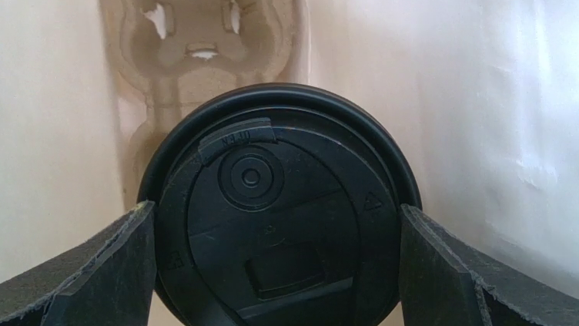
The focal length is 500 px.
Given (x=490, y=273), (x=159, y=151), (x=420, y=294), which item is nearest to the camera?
(x=490, y=273)

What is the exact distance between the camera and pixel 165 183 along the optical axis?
14.2cm

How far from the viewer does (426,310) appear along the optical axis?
0.393ft

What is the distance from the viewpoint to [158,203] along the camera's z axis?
0.143 metres

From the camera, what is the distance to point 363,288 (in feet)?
0.463

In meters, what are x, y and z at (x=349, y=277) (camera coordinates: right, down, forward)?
(0.017, 0.032, 0.141)

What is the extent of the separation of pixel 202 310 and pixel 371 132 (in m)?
0.070

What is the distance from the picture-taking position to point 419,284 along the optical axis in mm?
126

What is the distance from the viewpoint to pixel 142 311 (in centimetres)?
12.7

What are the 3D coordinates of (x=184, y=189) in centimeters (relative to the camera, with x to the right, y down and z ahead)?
(-2.9, 0.7, 13.7)

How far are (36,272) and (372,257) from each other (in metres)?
0.085

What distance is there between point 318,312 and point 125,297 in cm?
5.6

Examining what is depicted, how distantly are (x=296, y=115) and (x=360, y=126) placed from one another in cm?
1.9

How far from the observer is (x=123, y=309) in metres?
0.111

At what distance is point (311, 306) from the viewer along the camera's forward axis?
0.466ft

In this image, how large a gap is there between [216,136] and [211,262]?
36 millimetres

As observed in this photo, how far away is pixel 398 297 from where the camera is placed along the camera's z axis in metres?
0.143

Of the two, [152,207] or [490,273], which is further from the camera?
[152,207]

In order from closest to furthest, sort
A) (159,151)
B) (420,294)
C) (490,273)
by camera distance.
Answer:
(490,273) < (420,294) < (159,151)

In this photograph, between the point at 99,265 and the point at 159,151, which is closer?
the point at 99,265

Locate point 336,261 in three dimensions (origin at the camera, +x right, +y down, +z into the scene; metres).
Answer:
(0.013, 0.028, 0.141)

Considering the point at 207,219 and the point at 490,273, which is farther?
the point at 207,219

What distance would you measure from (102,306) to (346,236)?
6.7 centimetres
